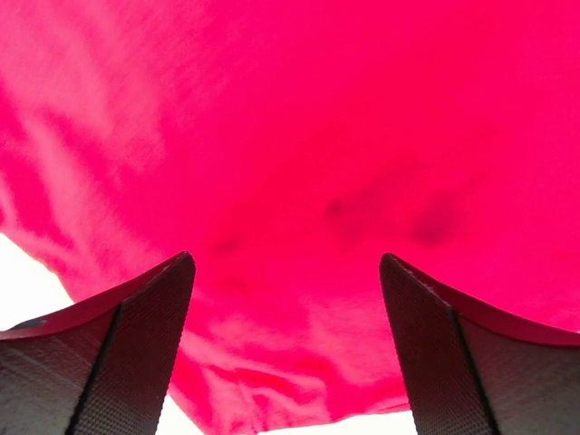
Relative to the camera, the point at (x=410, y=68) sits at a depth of 13.0cm.
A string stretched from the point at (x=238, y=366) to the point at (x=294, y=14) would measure 17.4cm.
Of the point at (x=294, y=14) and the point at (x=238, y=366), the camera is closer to the point at (x=294, y=14).
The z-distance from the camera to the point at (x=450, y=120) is 13.6cm.
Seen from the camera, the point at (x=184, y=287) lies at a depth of 13.8cm.
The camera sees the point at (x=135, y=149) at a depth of 15.1cm.
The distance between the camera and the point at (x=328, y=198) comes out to 15.3cm.
